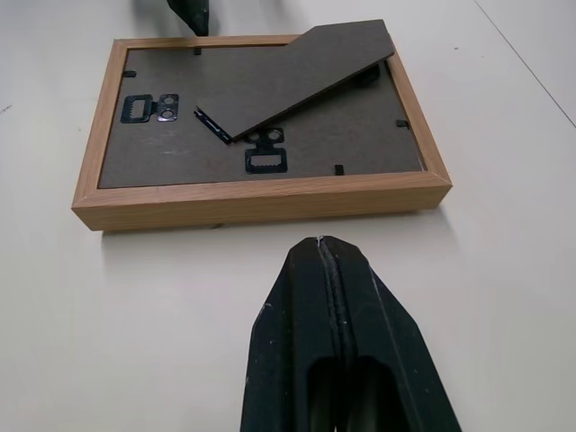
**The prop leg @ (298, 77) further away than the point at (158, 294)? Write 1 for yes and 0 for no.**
1

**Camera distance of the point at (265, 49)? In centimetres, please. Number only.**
21

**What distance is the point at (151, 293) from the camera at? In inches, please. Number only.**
6

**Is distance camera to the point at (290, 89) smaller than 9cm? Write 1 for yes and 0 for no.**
0

